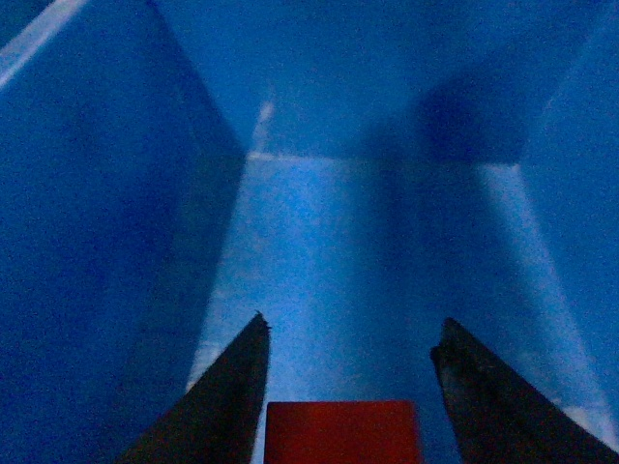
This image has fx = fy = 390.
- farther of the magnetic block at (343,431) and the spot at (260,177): spot at (260,177)
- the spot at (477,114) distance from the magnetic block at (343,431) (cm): 32.8
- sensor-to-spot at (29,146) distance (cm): 17.6
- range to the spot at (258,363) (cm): 8.4
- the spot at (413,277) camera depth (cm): 30.2
